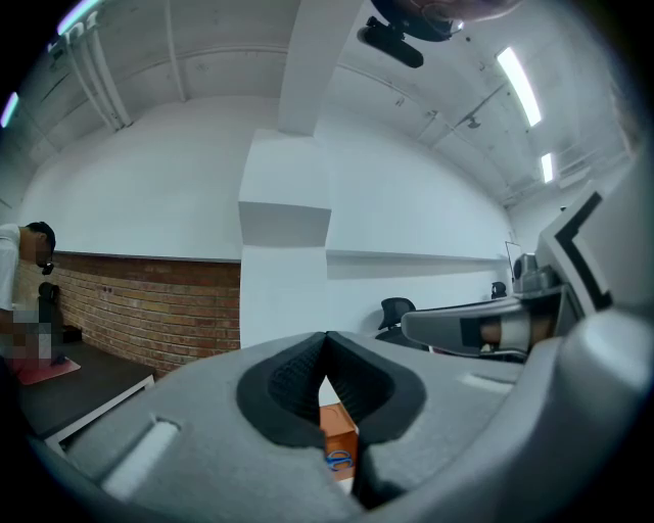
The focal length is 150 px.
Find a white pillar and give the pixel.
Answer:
[283,276]

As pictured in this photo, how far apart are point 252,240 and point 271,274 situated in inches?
7.28

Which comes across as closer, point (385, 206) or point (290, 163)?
point (290, 163)

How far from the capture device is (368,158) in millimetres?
1162

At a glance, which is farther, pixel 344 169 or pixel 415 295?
pixel 415 295

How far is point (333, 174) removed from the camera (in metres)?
0.989

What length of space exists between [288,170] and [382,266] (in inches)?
35.01

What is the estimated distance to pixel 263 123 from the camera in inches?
38.69

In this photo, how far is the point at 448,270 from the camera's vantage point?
4.470ft

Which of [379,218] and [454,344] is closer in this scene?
[454,344]

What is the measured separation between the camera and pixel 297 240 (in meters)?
0.748

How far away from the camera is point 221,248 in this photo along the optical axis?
70.0 cm

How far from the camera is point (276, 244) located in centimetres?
73.4

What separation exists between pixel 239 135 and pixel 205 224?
0.775 meters

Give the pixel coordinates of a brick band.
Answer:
(144,311)

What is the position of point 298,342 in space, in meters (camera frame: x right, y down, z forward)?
(-0.018, 0.054, 0.090)

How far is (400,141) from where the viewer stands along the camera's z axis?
1467 millimetres

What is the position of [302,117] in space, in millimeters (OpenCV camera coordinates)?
(-135, -782, 677)

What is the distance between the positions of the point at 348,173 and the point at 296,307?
0.972m
